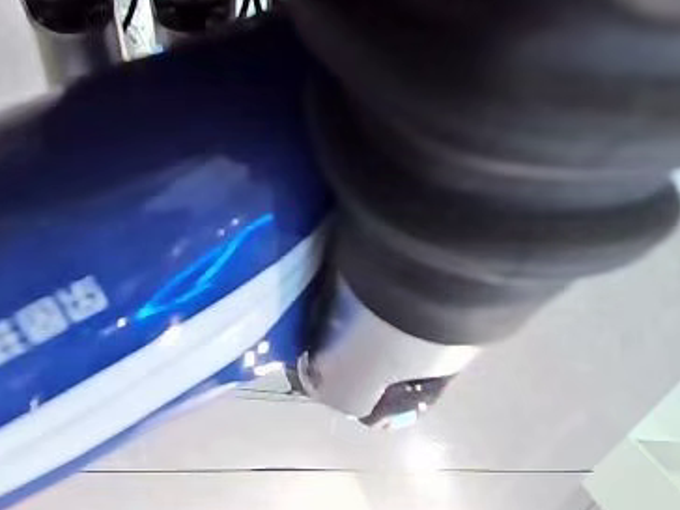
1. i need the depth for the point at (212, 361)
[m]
Around 0.089 meters.
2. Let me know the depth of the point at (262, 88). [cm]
Around 7.6 centimeters.
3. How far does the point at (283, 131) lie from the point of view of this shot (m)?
Around 0.077 meters.
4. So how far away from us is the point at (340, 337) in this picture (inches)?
Around 3.7 inches.
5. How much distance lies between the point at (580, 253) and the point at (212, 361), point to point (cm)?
Around 5.5 centimeters.
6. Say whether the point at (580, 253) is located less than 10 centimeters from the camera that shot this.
Yes.
